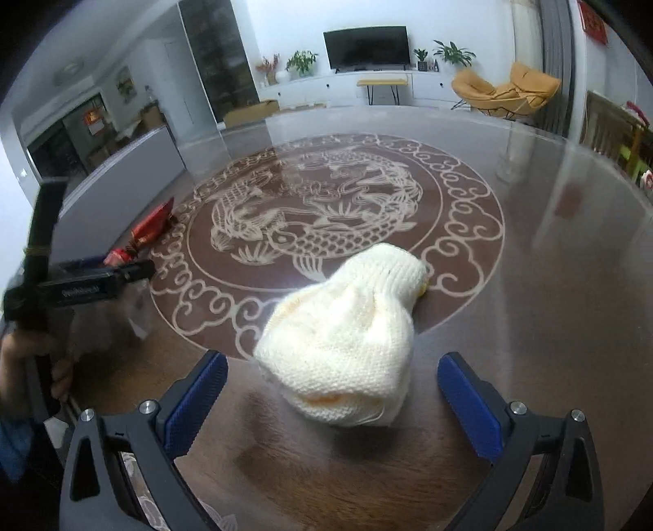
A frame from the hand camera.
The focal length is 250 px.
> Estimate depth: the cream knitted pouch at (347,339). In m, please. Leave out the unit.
0.091
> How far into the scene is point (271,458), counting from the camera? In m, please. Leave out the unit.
0.096
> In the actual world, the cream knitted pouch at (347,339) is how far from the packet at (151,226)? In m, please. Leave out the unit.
0.263
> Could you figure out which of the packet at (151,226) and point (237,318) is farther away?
packet at (151,226)
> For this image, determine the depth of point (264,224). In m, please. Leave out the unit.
0.211
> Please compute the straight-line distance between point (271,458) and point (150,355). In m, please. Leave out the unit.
0.117
